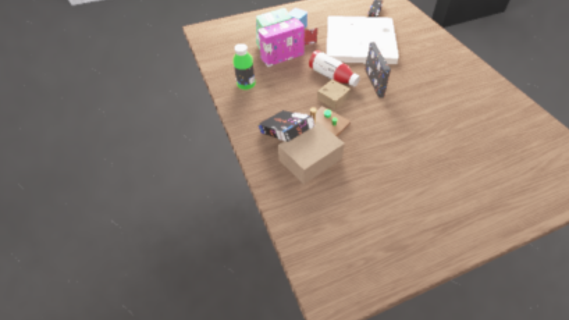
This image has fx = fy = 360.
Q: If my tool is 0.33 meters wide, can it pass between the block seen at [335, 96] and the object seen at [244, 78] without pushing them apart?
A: no
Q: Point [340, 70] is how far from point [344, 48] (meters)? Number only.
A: 0.15
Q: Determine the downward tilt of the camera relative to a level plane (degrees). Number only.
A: 50
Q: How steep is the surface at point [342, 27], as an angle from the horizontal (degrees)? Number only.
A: 0
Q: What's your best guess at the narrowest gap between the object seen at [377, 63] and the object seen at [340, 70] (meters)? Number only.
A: 0.04
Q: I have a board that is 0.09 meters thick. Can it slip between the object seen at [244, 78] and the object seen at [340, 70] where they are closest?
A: yes
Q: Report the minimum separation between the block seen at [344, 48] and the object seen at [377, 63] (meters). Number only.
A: 0.03
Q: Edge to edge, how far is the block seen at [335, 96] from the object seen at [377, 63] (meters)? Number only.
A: 0.08
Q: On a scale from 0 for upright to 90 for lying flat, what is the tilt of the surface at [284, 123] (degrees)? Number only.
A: 63
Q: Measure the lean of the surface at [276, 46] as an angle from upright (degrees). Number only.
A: 0
